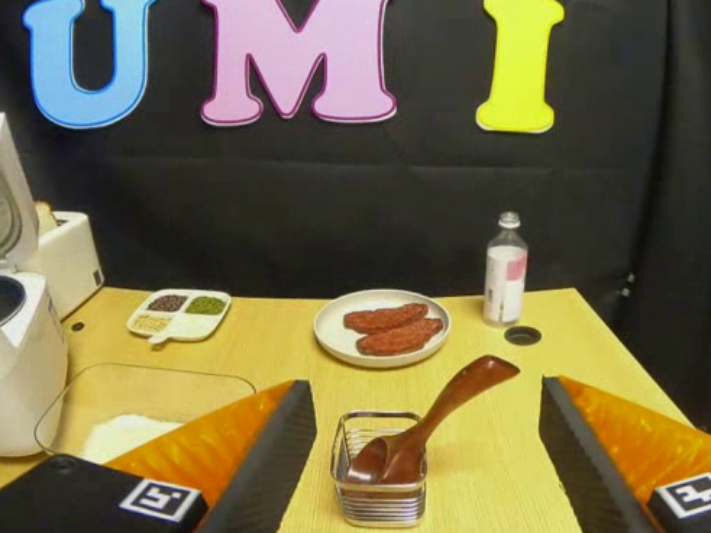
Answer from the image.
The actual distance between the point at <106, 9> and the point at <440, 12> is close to 65 centimetres.
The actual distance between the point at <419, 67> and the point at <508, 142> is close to 24 centimetres.
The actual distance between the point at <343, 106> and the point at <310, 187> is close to 18 centimetres.
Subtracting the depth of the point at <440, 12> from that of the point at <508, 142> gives 11 centimetres.
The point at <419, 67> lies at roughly 76 centimetres from the camera.
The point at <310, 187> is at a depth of 85 centimetres.
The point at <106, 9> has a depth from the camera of 67 centimetres.
